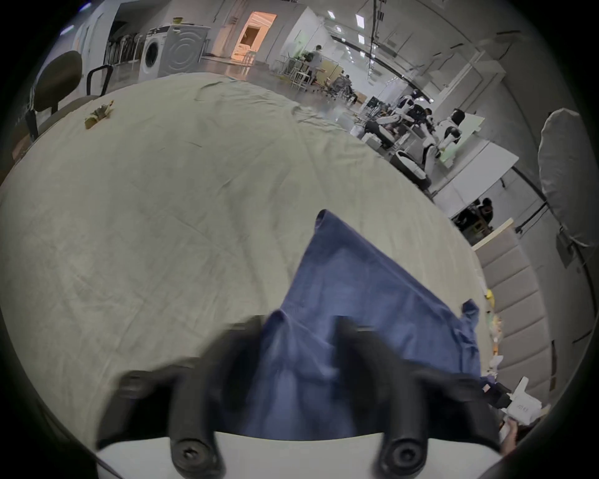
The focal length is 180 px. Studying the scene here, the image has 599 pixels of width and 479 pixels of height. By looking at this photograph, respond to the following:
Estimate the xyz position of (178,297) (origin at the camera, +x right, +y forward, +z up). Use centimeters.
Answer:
(-10.2, 12.3, -4.9)

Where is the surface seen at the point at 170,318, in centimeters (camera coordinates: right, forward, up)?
(-10.6, 11.1, -6.4)

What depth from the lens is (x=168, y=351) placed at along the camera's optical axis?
0.10 m

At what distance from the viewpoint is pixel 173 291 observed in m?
0.12

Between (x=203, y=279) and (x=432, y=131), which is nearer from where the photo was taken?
(x=203, y=279)

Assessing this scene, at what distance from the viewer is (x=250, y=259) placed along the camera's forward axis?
172 millimetres

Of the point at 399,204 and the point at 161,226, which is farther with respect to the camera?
the point at 399,204

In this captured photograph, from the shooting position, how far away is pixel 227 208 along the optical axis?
192 mm

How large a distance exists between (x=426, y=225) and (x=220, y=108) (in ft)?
2.23

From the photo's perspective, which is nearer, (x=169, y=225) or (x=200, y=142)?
(x=169, y=225)

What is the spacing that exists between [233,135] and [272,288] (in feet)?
0.92

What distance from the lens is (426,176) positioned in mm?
2145

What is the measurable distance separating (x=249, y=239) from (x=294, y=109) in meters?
0.58

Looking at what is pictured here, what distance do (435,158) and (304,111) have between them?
2.57m

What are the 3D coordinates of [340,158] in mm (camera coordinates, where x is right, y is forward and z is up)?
(106, 422, 213)

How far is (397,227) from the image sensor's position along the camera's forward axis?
1.181 ft

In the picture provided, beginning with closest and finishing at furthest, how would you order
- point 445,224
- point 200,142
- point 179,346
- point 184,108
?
point 179,346, point 200,142, point 184,108, point 445,224

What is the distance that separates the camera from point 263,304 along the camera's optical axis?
0.15 metres

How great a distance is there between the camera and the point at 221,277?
0.15m

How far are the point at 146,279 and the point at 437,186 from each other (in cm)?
402.3

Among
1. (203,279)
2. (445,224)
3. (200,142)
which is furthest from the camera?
(445,224)

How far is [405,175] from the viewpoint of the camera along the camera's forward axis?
2.20 metres

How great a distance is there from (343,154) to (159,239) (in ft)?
1.54
